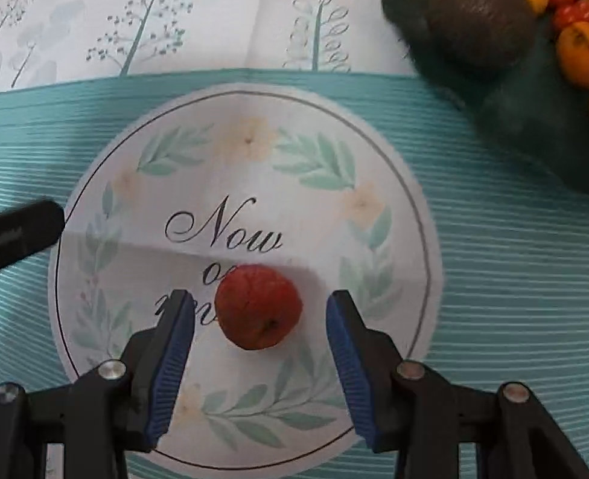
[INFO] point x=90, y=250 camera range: 179mm
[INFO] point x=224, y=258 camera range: 170mm
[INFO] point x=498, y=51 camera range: 138mm
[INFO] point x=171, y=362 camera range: 89mm
